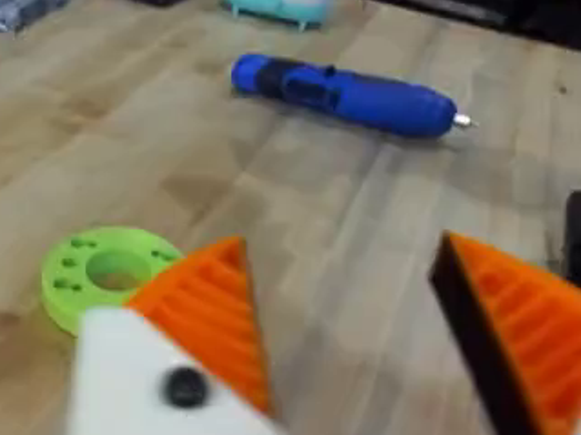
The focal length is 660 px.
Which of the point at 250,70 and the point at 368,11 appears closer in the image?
the point at 250,70

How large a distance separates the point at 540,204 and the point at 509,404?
1.552 ft

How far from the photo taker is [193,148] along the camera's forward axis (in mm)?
545

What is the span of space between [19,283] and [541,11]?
5.645ft

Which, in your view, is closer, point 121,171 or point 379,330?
point 379,330

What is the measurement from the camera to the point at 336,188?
1.765ft

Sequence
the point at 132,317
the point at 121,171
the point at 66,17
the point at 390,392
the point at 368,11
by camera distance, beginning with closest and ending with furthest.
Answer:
the point at 132,317
the point at 390,392
the point at 121,171
the point at 66,17
the point at 368,11

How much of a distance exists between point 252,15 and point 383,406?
0.58 metres

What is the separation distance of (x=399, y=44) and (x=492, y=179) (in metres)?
0.29

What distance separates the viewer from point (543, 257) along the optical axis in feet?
1.70

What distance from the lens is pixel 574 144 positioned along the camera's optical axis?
685 millimetres

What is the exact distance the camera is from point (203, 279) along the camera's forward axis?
0.480ft

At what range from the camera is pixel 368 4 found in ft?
3.05

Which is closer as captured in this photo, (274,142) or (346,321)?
(346,321)

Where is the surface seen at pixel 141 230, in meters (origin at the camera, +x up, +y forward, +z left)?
(-0.009, 0.445, 0.102)

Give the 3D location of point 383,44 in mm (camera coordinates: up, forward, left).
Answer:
(204, 815, -106)

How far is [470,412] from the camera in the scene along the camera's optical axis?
0.38 metres

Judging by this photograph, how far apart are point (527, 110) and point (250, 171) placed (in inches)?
13.54

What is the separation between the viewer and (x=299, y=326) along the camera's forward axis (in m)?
0.40

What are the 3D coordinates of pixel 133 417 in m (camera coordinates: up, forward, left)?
(-0.032, 0.103, 0.025)

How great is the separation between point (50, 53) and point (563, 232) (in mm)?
488

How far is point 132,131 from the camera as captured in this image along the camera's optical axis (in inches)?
21.55

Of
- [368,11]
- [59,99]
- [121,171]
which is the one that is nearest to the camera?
[121,171]
